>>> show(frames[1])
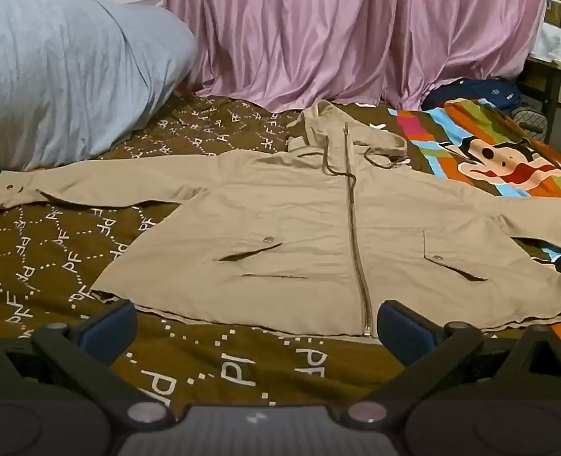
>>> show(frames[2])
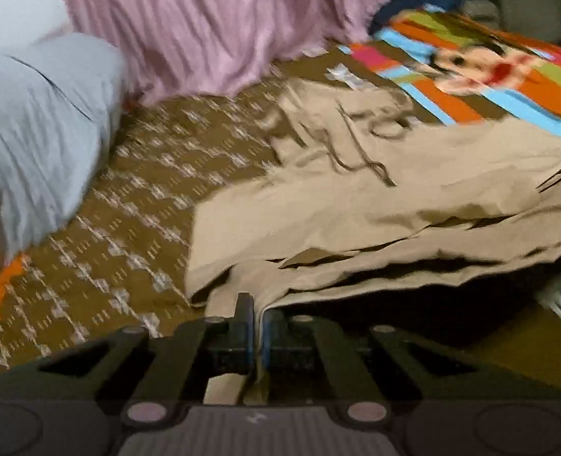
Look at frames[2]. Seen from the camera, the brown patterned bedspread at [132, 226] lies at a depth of 24 inches.
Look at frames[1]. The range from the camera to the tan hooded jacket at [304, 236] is 21 inches.
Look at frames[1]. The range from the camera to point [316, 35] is 45 inches.
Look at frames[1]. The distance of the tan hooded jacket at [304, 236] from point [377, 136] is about 18 inches.
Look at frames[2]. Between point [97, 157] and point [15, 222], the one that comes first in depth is point [15, 222].
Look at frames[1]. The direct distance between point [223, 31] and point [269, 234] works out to 42 inches.
